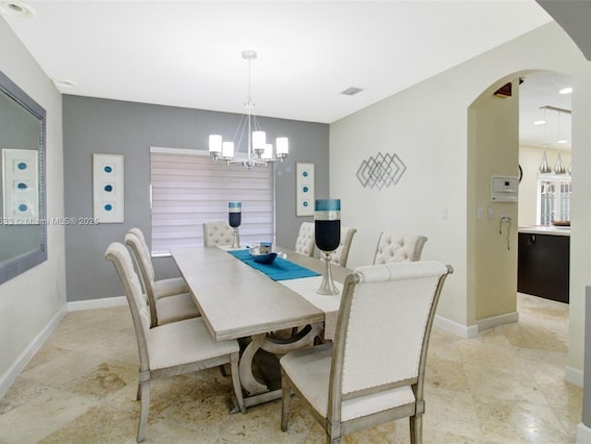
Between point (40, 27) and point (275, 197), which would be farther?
point (275, 197)

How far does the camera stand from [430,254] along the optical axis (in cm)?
341

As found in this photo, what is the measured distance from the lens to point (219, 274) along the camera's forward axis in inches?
93.2

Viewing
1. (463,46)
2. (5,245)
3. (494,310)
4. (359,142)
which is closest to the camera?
(5,245)

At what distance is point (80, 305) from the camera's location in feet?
13.0

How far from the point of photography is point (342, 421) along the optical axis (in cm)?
129

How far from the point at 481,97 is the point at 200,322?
2977 millimetres

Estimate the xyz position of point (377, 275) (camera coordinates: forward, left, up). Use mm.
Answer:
(1128, -281, -184)

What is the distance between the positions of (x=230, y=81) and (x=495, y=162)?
2.82 m

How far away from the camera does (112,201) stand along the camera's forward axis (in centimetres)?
407

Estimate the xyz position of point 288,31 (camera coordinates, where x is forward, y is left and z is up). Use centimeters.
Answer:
(247, 5, 142)

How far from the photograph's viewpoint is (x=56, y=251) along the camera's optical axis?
11.7 ft

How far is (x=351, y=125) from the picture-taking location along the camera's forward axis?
4.73 m

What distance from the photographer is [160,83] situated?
352cm

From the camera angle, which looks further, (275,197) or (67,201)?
(275,197)

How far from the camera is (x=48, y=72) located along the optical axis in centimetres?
322

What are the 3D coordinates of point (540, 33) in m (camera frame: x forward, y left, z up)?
(2.43, -1.82, 1.40)

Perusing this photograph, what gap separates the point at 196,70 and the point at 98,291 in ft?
9.36

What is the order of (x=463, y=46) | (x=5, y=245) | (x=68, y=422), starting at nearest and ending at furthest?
(x=68, y=422), (x=5, y=245), (x=463, y=46)

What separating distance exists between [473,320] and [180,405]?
8.65ft

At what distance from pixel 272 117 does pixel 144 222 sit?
2.31 metres

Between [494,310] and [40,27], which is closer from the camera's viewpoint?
[40,27]

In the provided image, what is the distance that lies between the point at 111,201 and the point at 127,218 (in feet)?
0.87
